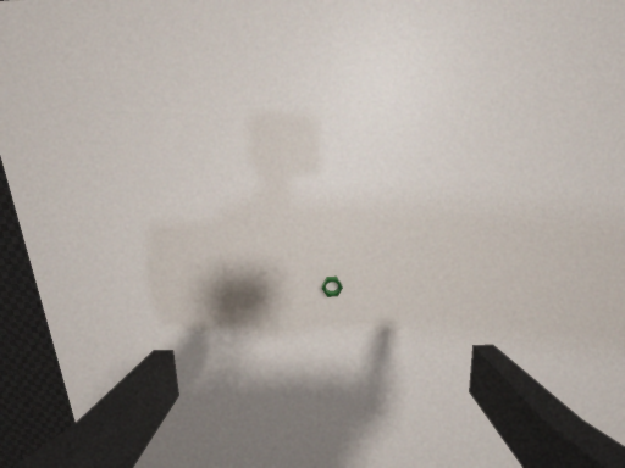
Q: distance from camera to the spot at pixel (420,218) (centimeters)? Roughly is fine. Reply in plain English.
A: 15 centimeters from the camera.
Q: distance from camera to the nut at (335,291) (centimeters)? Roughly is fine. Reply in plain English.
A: 15 centimeters from the camera.
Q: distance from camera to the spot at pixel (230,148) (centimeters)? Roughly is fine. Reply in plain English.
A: 14 centimeters from the camera.
